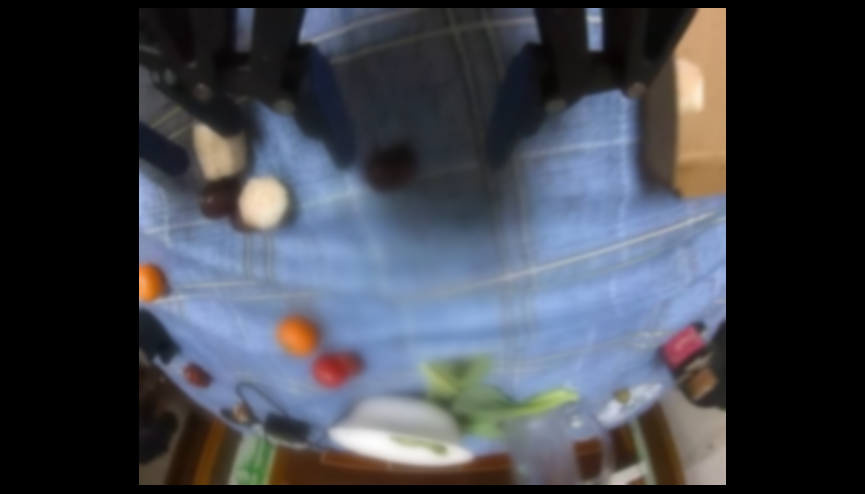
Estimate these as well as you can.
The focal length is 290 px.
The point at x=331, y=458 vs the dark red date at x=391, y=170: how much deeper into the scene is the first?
500 millimeters
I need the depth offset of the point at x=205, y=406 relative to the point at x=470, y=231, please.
204 millimeters
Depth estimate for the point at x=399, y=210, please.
152 millimeters
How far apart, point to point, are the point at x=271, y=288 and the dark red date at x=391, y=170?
129 millimeters
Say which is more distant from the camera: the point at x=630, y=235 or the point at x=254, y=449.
the point at x=254, y=449
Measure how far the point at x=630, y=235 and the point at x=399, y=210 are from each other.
150 millimeters
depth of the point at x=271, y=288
183 millimeters
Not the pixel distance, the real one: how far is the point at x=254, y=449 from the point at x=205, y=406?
547 millimeters
